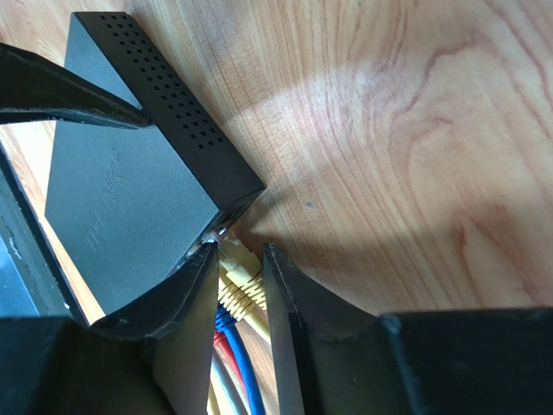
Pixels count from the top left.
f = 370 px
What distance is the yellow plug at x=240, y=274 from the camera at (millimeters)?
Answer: 150 mm.
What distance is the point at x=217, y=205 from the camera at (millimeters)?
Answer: 125 mm.
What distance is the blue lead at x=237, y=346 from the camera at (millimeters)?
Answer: 169 mm.
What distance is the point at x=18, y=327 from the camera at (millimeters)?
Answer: 32 mm.
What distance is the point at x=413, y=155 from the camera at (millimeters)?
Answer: 104 mm.
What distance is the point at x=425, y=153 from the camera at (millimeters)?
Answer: 102 mm.
